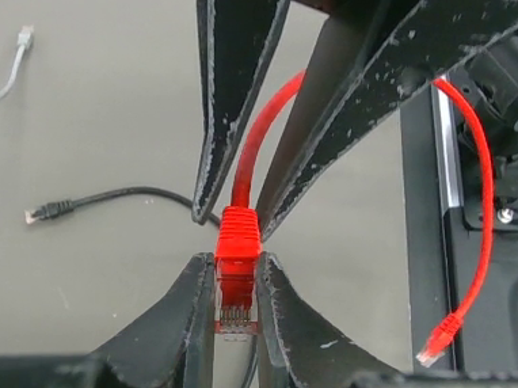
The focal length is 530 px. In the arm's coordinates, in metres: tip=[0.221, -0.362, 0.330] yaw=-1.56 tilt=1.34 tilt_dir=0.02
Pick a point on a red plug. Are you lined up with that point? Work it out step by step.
Red plug: pixel (237, 246)
Where the gripper would land if it went straight down: (235, 267)
Error right in the picture ~ 0.000 m
Error up in the picture ~ 0.006 m
Picture right, in the arm's axes = (cos(yaw), sin(yaw)) = (cos(-1.56), sin(-1.56)) = (0.011, -1.000)
Picture up, in the arm's axes = (-sin(yaw), cos(yaw)) = (1.000, 0.011)
Move = error right * picture right + error up * picture up = 0.000 * (0.011, -1.000) + 0.006 * (1.000, 0.011) = (0.006, 0.000) m
Target = tip + move = (0.221, -0.362) + (0.006, 0.000) = (0.227, -0.362) m
Distance to move = sqrt(0.006**2 + 0.000**2) = 0.006 m
Lined up (within 0.02 m)? 0.006 < 0.02, so yes
